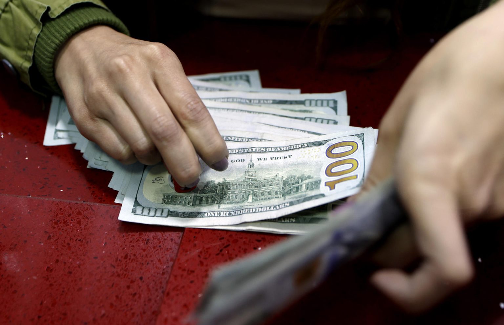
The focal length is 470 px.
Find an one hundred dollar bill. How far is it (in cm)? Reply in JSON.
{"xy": [256, 182], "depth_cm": 28.7}
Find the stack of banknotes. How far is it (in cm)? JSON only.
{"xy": [260, 158], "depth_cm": 29.7}
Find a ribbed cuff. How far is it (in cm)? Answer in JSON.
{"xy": [63, 33], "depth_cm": 30.5}
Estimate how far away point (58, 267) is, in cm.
26.6
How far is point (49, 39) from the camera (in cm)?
30.7
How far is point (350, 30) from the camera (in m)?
0.41
